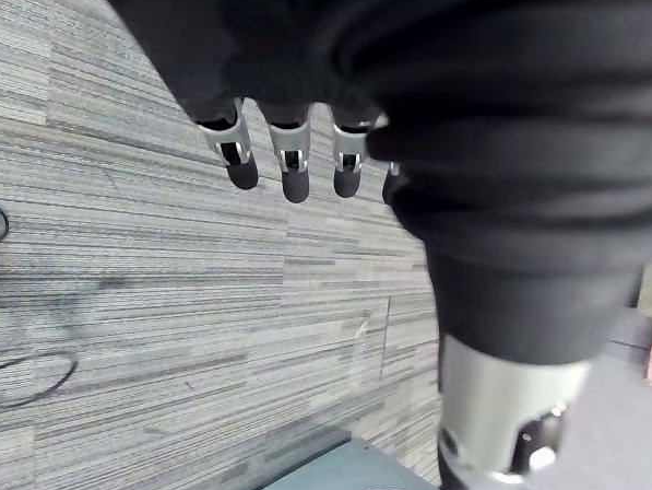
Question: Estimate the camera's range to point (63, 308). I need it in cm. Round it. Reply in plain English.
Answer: Close to 52 cm.

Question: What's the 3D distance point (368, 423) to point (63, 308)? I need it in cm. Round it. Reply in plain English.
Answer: The distance is about 96 cm.

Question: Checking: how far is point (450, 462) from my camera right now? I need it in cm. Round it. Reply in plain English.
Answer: Estimated at 8 cm.

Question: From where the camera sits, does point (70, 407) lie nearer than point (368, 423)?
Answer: Yes

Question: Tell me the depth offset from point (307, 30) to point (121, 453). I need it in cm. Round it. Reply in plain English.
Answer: Just about 54 cm.

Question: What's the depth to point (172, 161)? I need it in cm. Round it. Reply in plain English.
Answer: Its depth is about 61 cm.

